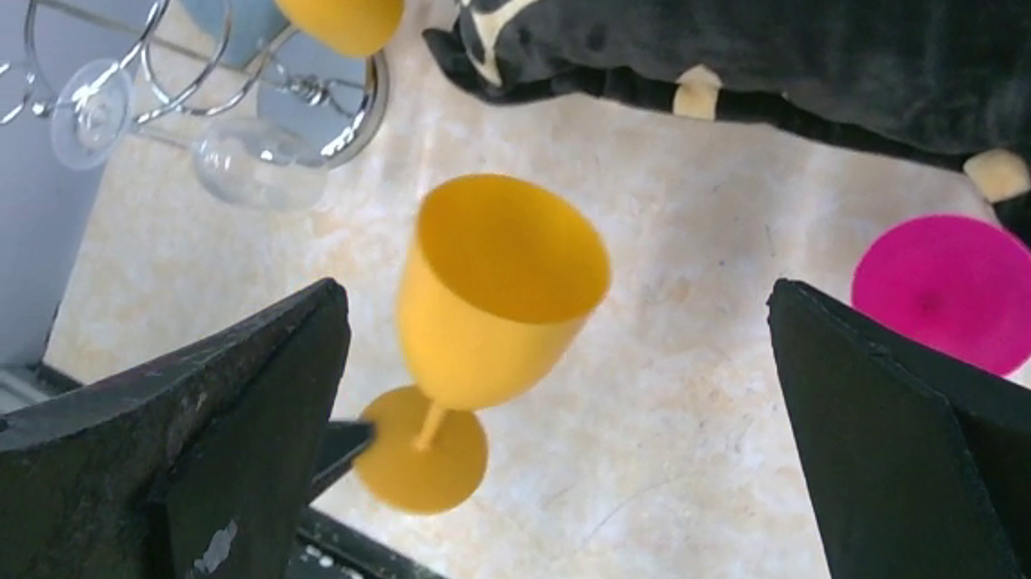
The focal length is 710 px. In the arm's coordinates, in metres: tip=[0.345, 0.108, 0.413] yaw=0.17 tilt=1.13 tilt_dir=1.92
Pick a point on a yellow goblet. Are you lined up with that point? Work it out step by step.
Yellow goblet: pixel (505, 271)
Where the gripper would land if lowered vertically: (759, 339)
Error right in the image ≈ -0.074 m
Error up in the image ≈ 0.021 m
Image right, in the arm's axes = (cos(yaw), sin(yaw)) = (cos(0.17), sin(0.17)) = (0.986, 0.169)
Image up, in the arm's axes = (-sin(yaw), cos(yaw)) = (-0.169, 0.986)
Move = error right × image right + error up × image up = -0.074 × (0.986, 0.169) + 0.021 × (-0.169, 0.986) = (-0.077, 0.008) m
Goal = tip + move = (0.345, 0.108) + (-0.077, 0.008) = (0.268, 0.116) m
Length of the move = √((-0.077)² + 0.008²) = 0.077 m
Lined up (within 0.02 m)? 0.077 ≥ 0.02, so no
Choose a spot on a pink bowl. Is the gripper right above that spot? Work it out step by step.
Pink bowl: pixel (953, 284)
Where the gripper would land if lowered vertically: (759, 339)
Error right in the image ≈ 0.110 m
Error up in the image ≈ 0.023 m
Image right, in the arm's axes = (cos(yaw), sin(yaw)) = (cos(0.17), sin(0.17)) = (0.986, 0.169)
Image up, in the arm's axes = (-sin(yaw), cos(yaw)) = (-0.169, 0.986)
Move = error right × image right + error up × image up = 0.110 × (0.986, 0.169) + 0.023 × (-0.169, 0.986) = (0.105, 0.041) m
Goal = tip + move = (0.345, 0.108) + (0.105, 0.041) = (0.450, 0.149) m
Length of the move = √(0.105² + 0.041²) = 0.113 m
Lined up (within 0.02 m)? 0.113 ≥ 0.02, so no
